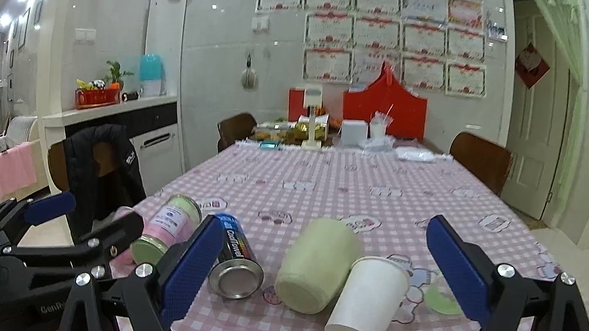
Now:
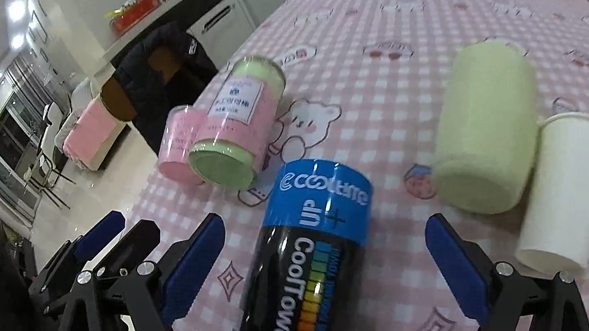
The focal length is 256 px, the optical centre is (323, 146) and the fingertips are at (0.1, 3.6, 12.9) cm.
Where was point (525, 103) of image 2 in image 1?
[339, 251]
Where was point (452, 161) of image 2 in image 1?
[283, 275]
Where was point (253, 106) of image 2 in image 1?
[179, 227]
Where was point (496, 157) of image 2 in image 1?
[309, 276]
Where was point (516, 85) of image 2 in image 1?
[335, 241]
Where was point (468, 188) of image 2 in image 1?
[292, 293]
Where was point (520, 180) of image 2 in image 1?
[327, 292]
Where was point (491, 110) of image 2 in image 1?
[311, 253]
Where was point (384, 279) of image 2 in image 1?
out of view
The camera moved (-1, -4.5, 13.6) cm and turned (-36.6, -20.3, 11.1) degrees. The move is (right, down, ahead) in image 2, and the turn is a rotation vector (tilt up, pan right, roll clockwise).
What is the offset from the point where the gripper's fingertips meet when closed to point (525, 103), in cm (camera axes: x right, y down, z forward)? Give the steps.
Match in image 1: (339, 251)
Lens distortion: too large to triangulate
Depth ~ 12.2 cm
Right of the camera ~ 12.8 cm
Down from the camera ~ -2.8 cm
Offset = (right, down, depth) - fingertips = (12.8, -2.8, 12.2) - (0.1, 3.6, 12.9) = (12.7, -6.4, -0.7) cm
Between the fingers? no
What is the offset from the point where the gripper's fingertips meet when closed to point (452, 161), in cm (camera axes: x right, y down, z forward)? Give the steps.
Match in image 1: (283, 275)
Lens distortion: too large to triangulate
Depth ~ 12.8 cm
Right of the camera ~ 7.1 cm
Down from the camera ~ 0.8 cm
Offset = (right, down, depth) - fingertips = (7.1, 0.8, 12.8) - (0.1, 3.6, 12.9) = (7.0, -2.8, -0.1) cm
Between the fingers? no
